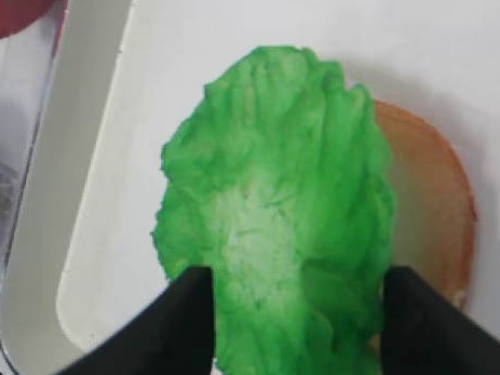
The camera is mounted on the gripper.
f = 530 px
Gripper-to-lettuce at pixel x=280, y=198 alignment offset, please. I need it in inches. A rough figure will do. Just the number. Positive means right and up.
+0, +1
